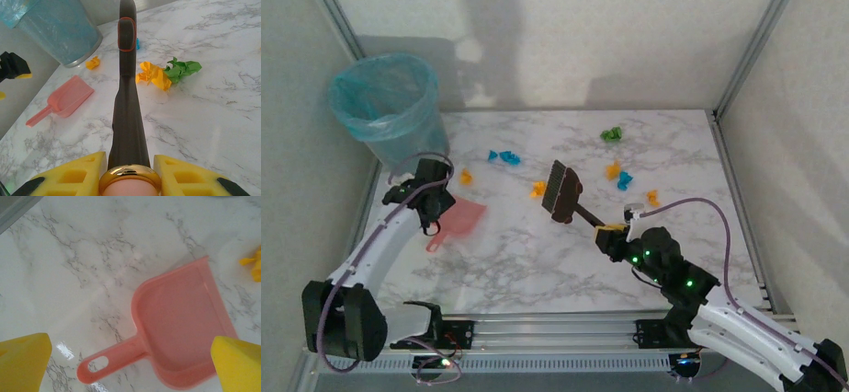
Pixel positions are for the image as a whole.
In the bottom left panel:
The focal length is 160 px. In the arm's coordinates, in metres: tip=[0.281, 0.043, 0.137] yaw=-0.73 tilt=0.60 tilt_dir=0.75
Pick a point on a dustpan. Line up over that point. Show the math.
Dustpan: at (183, 330)
Where the gripper would land: (126, 322)
Gap right in the picture ≈ 0.077 m
Gap up in the picture ≈ -0.010 m
Picture right, in the arm's axes = (cos(yaw), sin(yaw)) = (cos(-0.73), sin(-0.73)) = (0.745, -0.667)
Picture up, in the arm's axes = (-sin(yaw), cos(yaw)) = (0.667, 0.745)
Move = gap right × picture right + gap up × picture up = 0.077 × (0.745, -0.667) + (-0.010) × (0.667, 0.745) = (0.051, -0.059) m
Target = tip + move = (0.281, 0.043) + (0.051, -0.059) = (0.332, -0.016) m
Distance to move = √(0.051² + (-0.059)²) = 0.078 m
Lined up before moving (within 0.02 m)? 0.078 ≥ 0.02, so no
